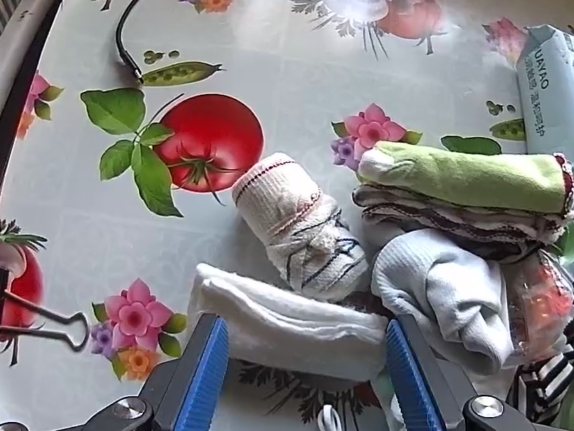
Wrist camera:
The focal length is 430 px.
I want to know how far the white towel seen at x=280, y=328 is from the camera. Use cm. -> 20.1 cm
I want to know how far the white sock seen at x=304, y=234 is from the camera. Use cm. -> 20.5 cm
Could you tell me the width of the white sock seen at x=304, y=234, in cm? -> 4.3 cm
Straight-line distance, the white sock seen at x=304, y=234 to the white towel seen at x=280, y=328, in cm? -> 4.7 cm
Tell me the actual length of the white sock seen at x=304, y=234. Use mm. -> 81 mm
